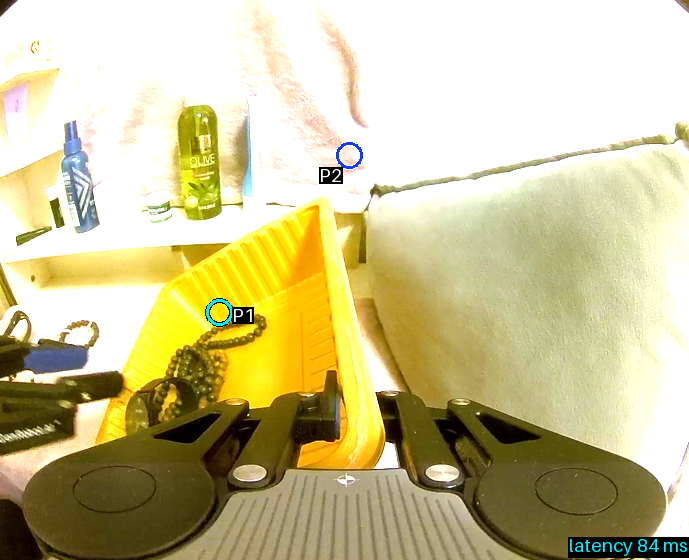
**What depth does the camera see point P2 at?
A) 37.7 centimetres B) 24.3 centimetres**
A

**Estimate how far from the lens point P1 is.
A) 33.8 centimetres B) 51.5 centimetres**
A

